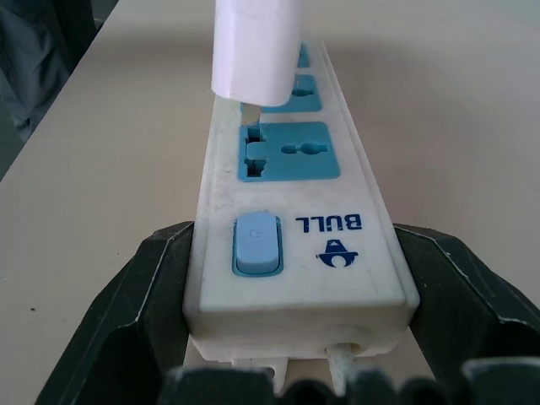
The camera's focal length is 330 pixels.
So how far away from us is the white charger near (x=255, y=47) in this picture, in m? Roughly 0.087 metres.
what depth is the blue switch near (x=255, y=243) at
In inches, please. Roughly 3.2 inches.
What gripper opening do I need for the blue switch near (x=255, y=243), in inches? Roughly 0.5 inches.
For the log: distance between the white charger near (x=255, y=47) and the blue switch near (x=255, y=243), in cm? Roughly 5.1 centimetres.
